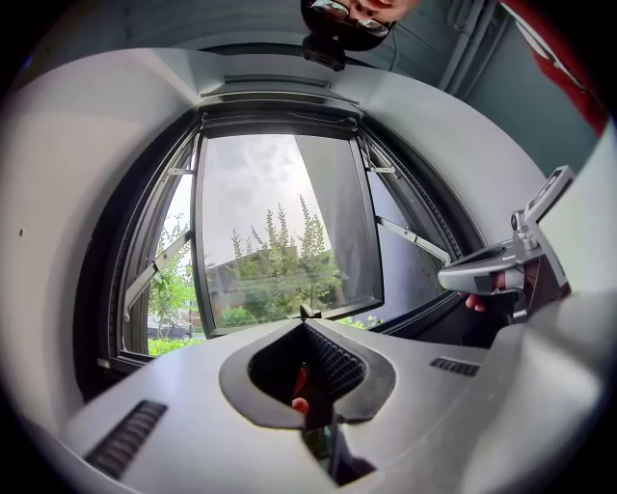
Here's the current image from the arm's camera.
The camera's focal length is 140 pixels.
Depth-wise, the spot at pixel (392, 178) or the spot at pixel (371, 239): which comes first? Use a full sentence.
Measured from the camera, the closer of the spot at pixel (392, 178) and the spot at pixel (371, 239) is the spot at pixel (392, 178).
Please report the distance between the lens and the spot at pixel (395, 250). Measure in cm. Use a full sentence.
In camera coordinates, the spot at pixel (395, 250) has a depth of 50.6 cm.
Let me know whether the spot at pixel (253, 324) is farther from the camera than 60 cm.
No.
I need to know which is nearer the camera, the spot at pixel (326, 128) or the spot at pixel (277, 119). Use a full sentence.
Of the spot at pixel (326, 128) and the spot at pixel (277, 119), the shallower in depth is the spot at pixel (277, 119).
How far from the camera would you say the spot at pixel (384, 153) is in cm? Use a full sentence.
The camera is separated from the spot at pixel (384, 153) by 43.5 cm.
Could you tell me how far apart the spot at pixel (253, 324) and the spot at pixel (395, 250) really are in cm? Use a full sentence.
The 3D distance between the spot at pixel (253, 324) and the spot at pixel (395, 250) comes to 59.3 cm.
